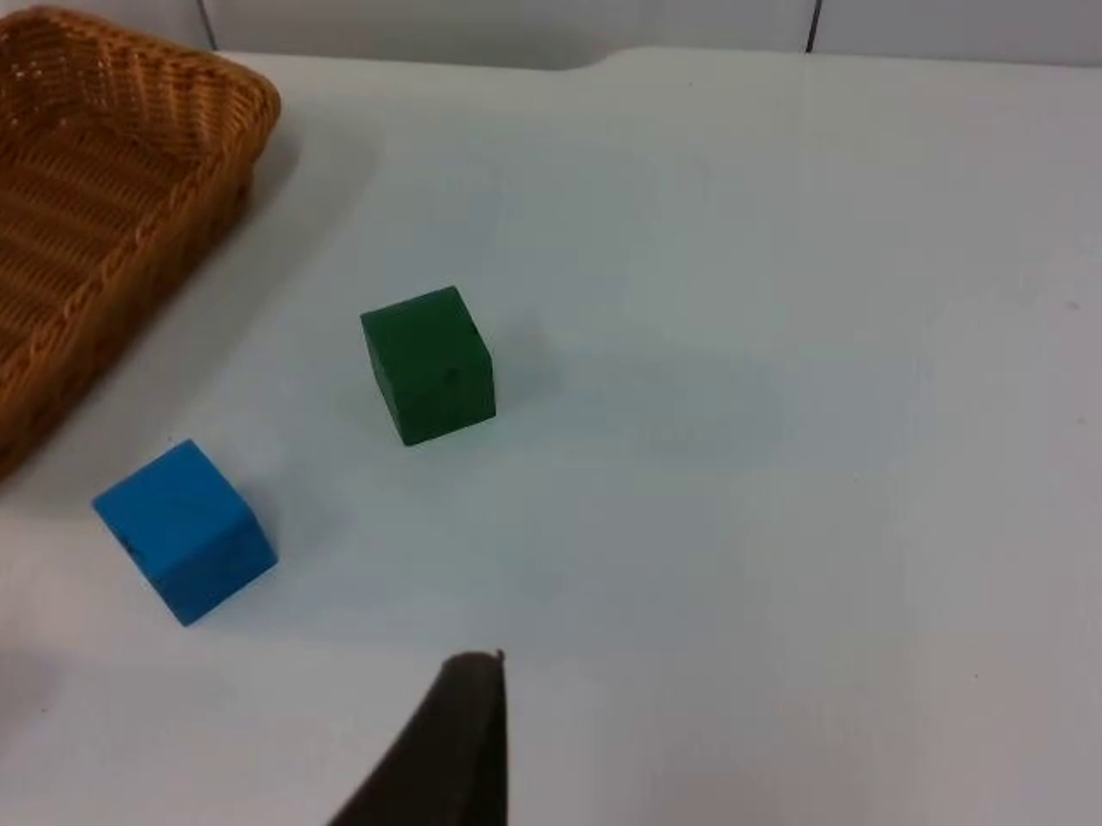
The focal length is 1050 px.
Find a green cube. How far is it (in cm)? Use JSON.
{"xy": [427, 363], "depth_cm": 47.8}
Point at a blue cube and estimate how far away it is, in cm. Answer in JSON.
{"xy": [186, 527], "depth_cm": 43.4}
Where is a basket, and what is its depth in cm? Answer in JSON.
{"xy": [102, 295], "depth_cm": 48.6}
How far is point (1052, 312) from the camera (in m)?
0.55
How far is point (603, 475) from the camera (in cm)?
50.1
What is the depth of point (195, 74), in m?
0.58
